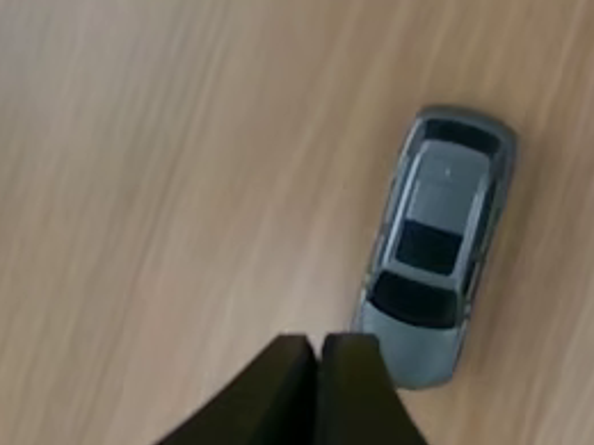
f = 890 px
Prompt: the car near [437, 245] further than 0.1 metres from cam
Response: Yes

Prompt: Please report the distance between the lens and the spot at [565, 78]. [m] Roughly is fine. Number only.
Response: 0.21

Prompt: How much is the distance from the car near [437, 245] to the spot at [174, 302], in m? Roughly is fine. Number only.
Response: 0.07

Prompt: Need depth of the spot at [174, 302] from the camera. [m] Roughly is fine. Number only.
Response: 0.24

